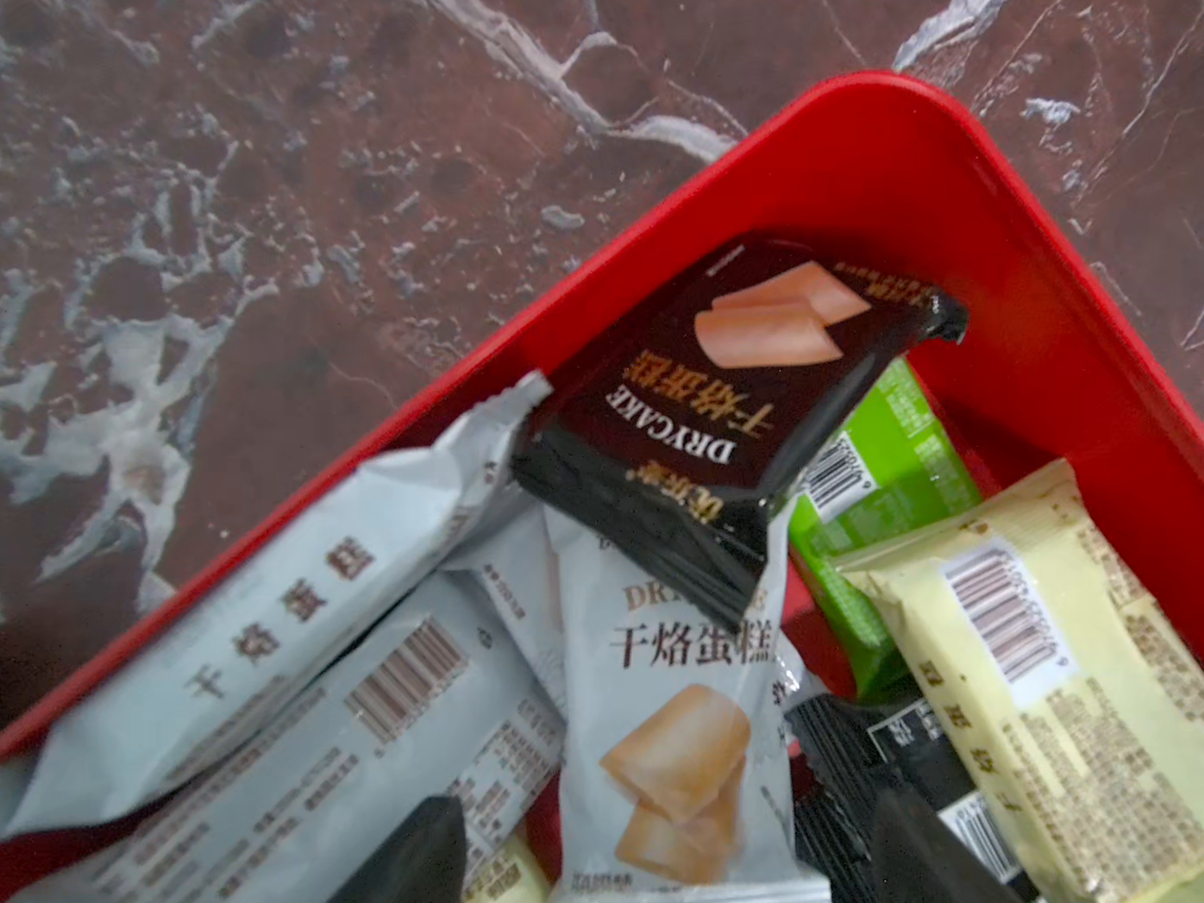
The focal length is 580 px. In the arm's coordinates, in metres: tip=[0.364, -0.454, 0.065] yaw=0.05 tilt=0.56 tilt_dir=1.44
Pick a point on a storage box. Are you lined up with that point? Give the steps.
Storage box: at (873, 174)
Where the gripper would land: (663, 800)
Offset right in the picture ≈ 0.037 m
Offset up in the picture ≈ 0.104 m
Picture right, in the arm's axes = (cos(yaw), sin(yaw)) = (cos(0.05), sin(0.05)) = (0.999, 0.050)
Picture up, in the arm's axes = (-sin(yaw), cos(yaw)) = (-0.050, 0.999)
Move = offset right * picture right + offset up * picture up = 0.037 * (0.999, 0.050) + 0.104 * (-0.050, 0.999) = (0.032, 0.106) m
New position = tip + move = (0.364, -0.454) + (0.032, 0.106) = (0.396, -0.348) m
Length of the move = sqrt(0.032^2 + 0.106^2) = 0.111 m
Lined up (within 0.02 m)? 0.111 >= 0.02, so no
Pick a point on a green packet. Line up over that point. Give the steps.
Green packet: at (885, 479)
Where the gripper would land: (663, 800)
Offset right in the picture ≈ 0.051 m
Offset up in the picture ≈ 0.055 m
Picture right, in the arm's axes = (cos(yaw), sin(yaw)) = (cos(0.05), sin(0.05)) = (0.999, 0.050)
Picture up, in the arm's axes = (-sin(yaw), cos(yaw)) = (-0.050, 0.999)
Move = offset right * picture right + offset up * picture up = 0.051 * (0.999, 0.050) + 0.055 * (-0.050, 0.999) = (0.048, 0.057) m
New position = tip + move = (0.364, -0.454) + (0.048, 0.057) = (0.412, -0.397) m
Length of the move = sqrt(0.048^2 + 0.057^2) = 0.075 m
Lined up already (within 0.02 m)? 0.075 >= 0.02, so no
